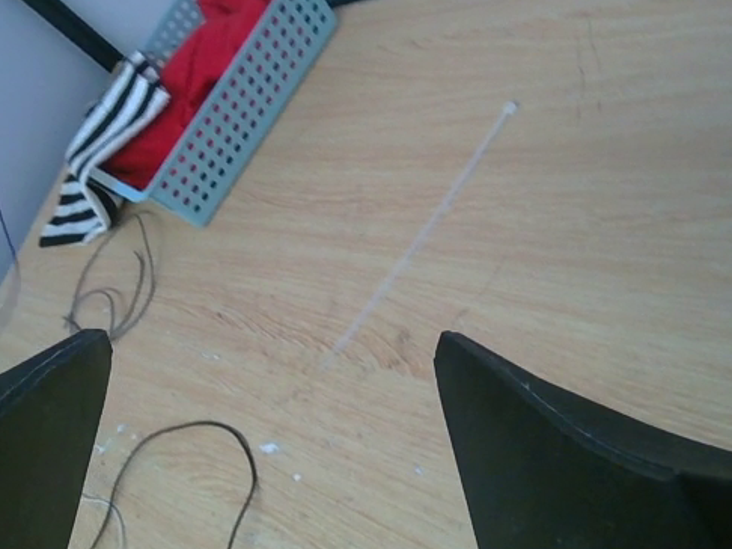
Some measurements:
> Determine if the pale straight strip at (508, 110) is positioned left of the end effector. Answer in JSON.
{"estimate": false}
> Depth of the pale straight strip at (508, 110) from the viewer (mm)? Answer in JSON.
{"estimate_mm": 443}
